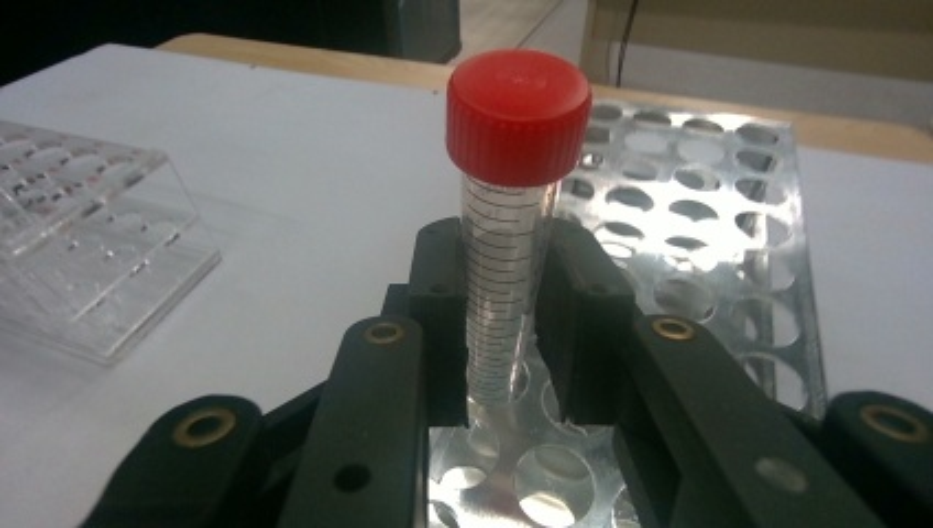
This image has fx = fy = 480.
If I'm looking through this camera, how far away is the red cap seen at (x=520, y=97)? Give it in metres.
0.060 m
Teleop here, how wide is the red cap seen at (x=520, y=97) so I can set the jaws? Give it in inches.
0.7 in
